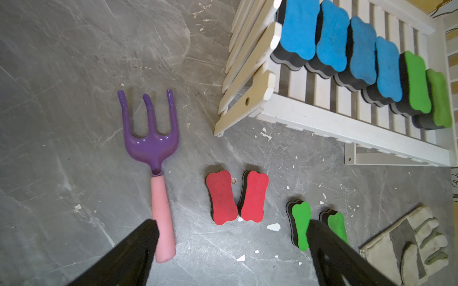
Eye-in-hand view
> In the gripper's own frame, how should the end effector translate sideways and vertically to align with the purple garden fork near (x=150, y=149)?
Left: 4.4 inches, then down: 1.1 inches.
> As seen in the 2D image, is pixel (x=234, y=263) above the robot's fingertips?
No.
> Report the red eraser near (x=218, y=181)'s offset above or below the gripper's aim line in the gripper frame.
Down: 2.9 inches.
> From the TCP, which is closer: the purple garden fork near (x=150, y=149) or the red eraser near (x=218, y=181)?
The red eraser.
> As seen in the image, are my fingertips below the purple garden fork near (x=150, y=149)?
Yes.
